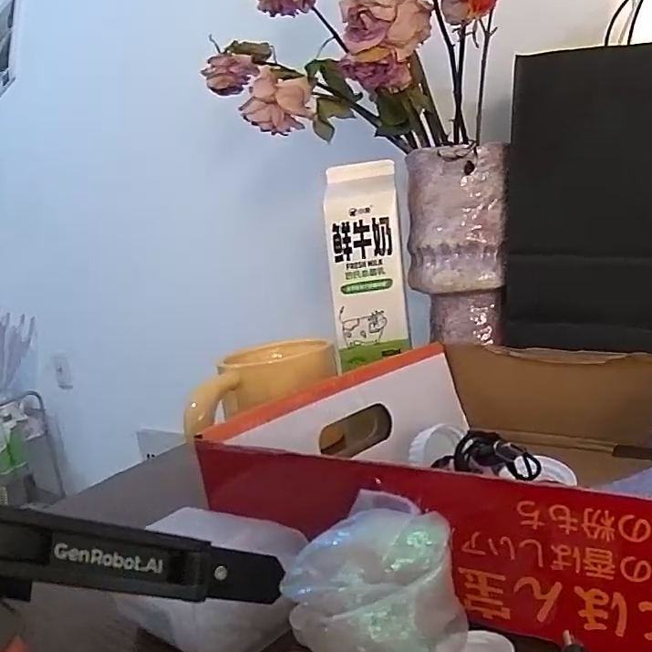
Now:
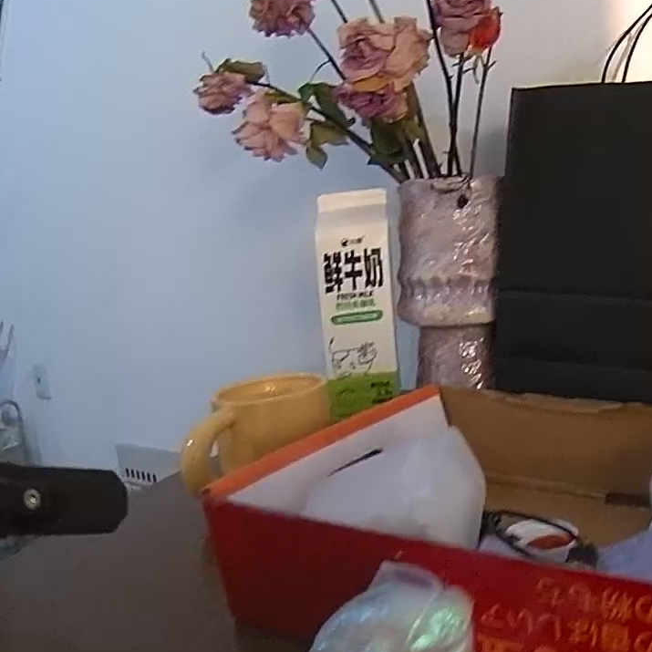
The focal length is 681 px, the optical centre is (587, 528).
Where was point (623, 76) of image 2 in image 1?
[627, 40]
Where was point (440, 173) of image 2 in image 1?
[447, 141]
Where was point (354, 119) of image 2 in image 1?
[360, 93]
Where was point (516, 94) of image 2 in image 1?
[520, 61]
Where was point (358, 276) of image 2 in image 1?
[367, 245]
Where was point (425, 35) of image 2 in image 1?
[426, 5]
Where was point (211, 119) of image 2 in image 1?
[219, 100]
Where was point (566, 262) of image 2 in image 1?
[574, 223]
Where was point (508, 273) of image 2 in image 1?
[516, 236]
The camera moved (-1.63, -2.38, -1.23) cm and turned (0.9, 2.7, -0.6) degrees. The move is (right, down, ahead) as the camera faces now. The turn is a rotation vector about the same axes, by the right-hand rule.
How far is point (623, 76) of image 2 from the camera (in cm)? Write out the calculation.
In image 1: (627, 40)
Lens distortion: too large to triangulate
Depth by eye ≈ 56.7 cm
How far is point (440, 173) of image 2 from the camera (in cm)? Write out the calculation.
In image 1: (447, 141)
Lens distortion: too large to triangulate
Depth by eye ≈ 58.6 cm
